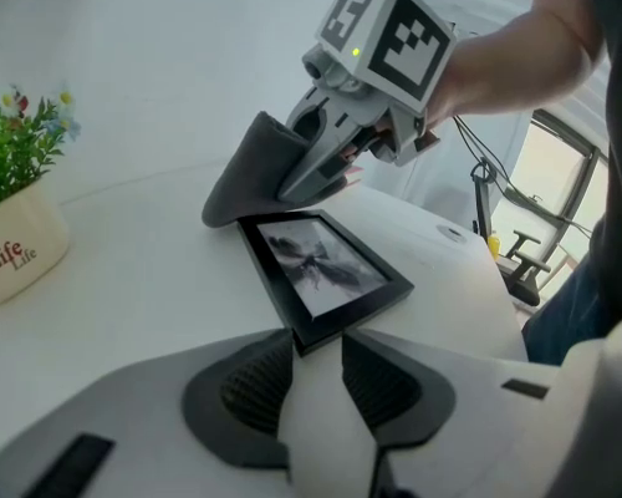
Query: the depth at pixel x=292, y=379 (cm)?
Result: Maybe 9.3 centimetres.
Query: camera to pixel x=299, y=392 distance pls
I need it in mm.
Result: 87 millimetres or so.
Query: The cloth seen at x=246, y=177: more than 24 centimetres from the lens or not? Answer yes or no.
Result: No.
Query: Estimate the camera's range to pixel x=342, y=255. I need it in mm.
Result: The depth is 181 millimetres.
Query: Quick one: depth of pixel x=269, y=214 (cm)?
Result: Somewhere near 21.6 centimetres.
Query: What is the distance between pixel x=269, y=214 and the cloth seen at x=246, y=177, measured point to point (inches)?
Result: Approximately 2.7 inches.
